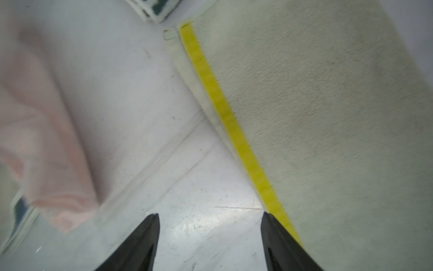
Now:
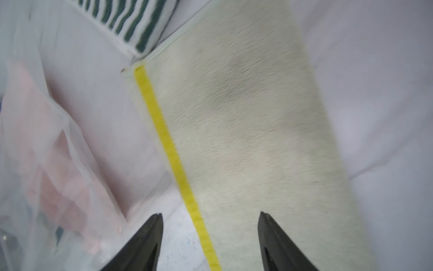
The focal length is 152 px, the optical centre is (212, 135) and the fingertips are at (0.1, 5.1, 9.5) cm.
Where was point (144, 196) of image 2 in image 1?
[133, 175]
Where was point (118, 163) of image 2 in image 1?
[107, 137]
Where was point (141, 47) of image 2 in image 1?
[158, 8]
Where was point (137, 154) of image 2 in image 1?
[132, 125]
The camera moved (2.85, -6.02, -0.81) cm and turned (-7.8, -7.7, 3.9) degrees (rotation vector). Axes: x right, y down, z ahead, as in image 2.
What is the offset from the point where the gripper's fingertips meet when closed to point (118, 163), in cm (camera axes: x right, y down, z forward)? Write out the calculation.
Match in image 1: (107, 137)
Lens distortion: small
Without the rotation = (107, 137) rotated by (7.8, 7.7, -3.9) degrees = (134, 123)
Shift in y = 123 − 163 = -40 px
Pixels from centre = 123 − 135 = -12 px
Depth = (focal length × move down − pixels from centre × move ahead) ÷ shift = (152 × (-6.02) − (-12) × (-0.81)) ÷ (-40) = (-915.04 − 9.72) ÷ (-40) = -924.76 ÷ (-40) = 23.1 cm
Right of the camera ≈ -14.3 cm
Down from the camera ≈ 4.0 cm
Offset = (right, down, depth) − fingertips = (-14.3, 4.0, 23.1) − (0.1, 5.1, 9.5) = (-14.4, -1.1, 13.6) cm
If I closed now, would that point be between the fingertips? no
